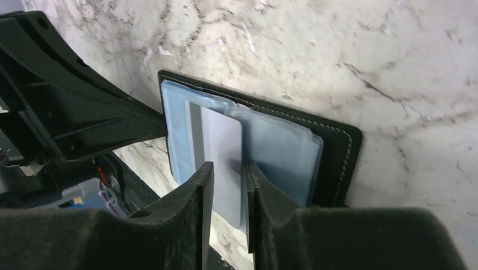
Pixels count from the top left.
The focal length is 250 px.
Where's the black card holder near (341, 135) relative to the claw, left or right? Right.
